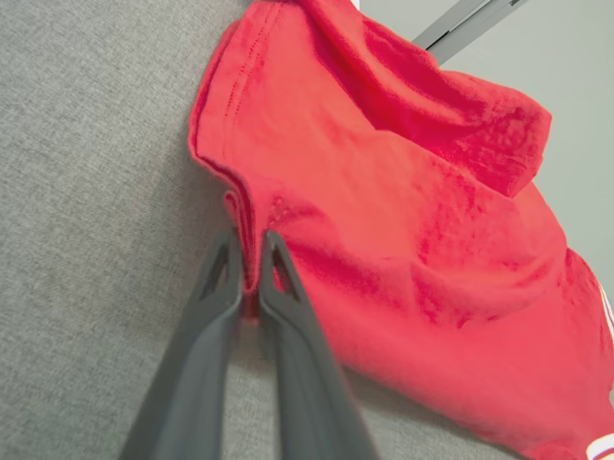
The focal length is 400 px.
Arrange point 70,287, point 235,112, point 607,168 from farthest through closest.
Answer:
1. point 607,168
2. point 235,112
3. point 70,287

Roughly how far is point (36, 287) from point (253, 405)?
85 millimetres

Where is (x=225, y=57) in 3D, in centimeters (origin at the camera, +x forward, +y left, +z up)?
(19.4, 4.1, 8.8)

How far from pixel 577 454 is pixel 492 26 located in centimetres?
70.8

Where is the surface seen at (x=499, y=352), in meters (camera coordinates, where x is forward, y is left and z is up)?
(0.255, -0.112, -0.072)

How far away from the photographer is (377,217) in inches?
9.30

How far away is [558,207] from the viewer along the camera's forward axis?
101.8 centimetres

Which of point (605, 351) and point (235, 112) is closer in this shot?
point (235, 112)

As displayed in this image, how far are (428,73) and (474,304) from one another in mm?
151

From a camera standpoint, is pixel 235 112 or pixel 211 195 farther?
pixel 235 112

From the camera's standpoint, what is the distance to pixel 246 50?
0.669ft

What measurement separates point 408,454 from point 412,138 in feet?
0.634

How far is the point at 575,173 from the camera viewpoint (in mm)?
946

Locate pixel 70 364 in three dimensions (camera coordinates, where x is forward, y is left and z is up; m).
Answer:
(0.107, 0.069, -0.040)

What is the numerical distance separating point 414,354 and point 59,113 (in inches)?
6.75

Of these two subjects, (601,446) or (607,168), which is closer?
(601,446)

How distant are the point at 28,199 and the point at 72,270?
0.027 metres

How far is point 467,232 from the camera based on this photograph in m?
0.271

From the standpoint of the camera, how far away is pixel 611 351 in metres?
0.385

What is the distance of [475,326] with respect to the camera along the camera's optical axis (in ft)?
0.788

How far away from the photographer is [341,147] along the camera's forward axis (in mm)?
239

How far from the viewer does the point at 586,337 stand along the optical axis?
0.364 meters

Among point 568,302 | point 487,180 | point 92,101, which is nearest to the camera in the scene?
point 92,101
